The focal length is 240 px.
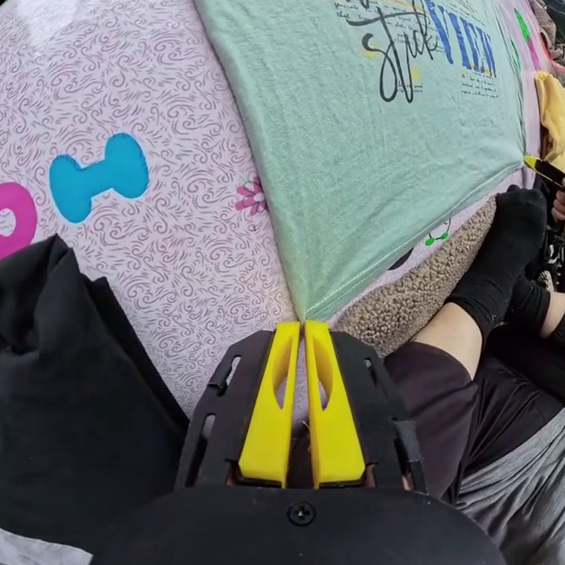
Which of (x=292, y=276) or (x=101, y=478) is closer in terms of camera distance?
(x=101, y=478)

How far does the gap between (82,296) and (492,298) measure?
16.49 inches

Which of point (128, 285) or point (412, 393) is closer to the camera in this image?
point (128, 285)

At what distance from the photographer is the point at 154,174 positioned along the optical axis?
116mm

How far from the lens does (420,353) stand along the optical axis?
23.6 centimetres

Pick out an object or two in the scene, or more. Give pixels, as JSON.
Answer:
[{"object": "light green shirt", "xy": [360, 105]}, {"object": "mat", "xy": [74, 131]}]

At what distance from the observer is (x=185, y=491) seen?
0.139 feet

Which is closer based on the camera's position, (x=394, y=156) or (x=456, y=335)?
(x=394, y=156)

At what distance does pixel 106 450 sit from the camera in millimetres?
76

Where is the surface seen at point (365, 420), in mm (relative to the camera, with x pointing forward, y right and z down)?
(67, 27, 43)

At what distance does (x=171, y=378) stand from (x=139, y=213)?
117mm

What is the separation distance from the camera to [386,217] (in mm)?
200

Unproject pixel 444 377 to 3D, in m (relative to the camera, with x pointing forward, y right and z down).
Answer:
(0.205, 0.169, 0.091)

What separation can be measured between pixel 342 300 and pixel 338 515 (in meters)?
0.18

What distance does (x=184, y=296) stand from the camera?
149 mm

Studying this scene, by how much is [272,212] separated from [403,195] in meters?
0.13

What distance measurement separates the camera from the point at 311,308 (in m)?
0.20

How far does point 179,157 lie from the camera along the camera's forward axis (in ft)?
0.39
